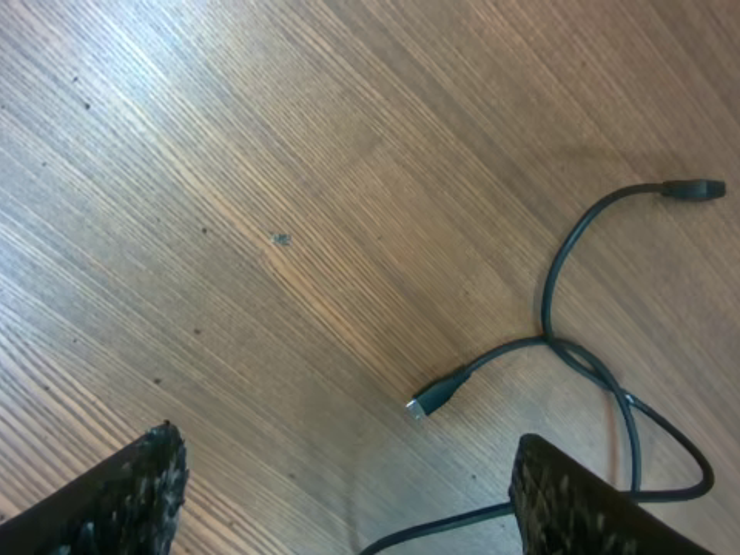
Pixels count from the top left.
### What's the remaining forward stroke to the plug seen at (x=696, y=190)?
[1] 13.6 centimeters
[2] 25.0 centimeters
2

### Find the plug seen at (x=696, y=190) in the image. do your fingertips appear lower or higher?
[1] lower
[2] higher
1

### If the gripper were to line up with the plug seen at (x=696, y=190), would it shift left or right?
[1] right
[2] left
1

